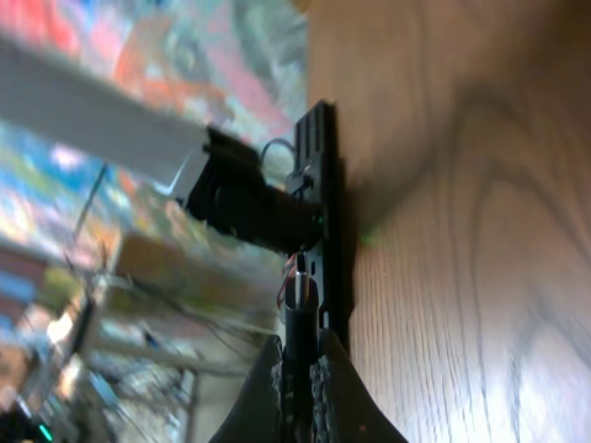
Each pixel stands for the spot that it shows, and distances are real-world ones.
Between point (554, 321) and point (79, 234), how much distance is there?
1.640 m

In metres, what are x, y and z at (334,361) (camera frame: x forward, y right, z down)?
(0.077, 0.007, 0.027)

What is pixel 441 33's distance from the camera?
41.8 centimetres

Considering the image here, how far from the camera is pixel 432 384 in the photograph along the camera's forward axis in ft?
0.928

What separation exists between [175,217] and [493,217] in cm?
127.1

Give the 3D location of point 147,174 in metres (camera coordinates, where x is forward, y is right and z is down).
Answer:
(0.322, -0.120, -0.039)

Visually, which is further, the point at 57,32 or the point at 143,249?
the point at 143,249

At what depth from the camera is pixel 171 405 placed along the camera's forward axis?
8.189ft

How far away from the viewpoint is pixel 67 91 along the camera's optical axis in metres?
0.283

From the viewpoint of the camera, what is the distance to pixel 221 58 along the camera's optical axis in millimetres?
921

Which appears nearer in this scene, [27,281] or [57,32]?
[57,32]

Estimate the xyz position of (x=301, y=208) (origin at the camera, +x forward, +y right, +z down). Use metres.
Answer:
(0.407, 0.005, -0.013)

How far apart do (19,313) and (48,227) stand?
0.737 m

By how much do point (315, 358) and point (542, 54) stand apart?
1.085ft

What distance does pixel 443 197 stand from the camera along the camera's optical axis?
0.336m

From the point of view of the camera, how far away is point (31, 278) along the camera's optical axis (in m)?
1.658

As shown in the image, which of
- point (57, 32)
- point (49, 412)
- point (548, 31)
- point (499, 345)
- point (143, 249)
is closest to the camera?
point (499, 345)

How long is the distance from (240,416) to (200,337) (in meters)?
2.051

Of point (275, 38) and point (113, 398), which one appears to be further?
point (113, 398)

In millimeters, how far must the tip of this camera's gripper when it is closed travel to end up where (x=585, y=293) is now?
212

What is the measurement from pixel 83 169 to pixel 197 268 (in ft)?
1.886

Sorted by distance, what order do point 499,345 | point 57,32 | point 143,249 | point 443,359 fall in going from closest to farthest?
point 499,345 → point 443,359 → point 57,32 → point 143,249

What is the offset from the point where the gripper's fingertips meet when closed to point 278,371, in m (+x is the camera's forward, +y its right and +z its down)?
(-0.018, -0.001, -0.005)

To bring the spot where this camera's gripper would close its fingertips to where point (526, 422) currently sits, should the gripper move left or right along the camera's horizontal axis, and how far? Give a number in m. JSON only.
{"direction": "right", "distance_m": 0.133}

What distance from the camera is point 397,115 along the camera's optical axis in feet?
1.409

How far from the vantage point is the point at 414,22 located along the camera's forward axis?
1.528 feet

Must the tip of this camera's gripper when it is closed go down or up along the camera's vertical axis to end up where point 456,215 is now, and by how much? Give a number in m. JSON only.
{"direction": "up", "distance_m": 0.039}
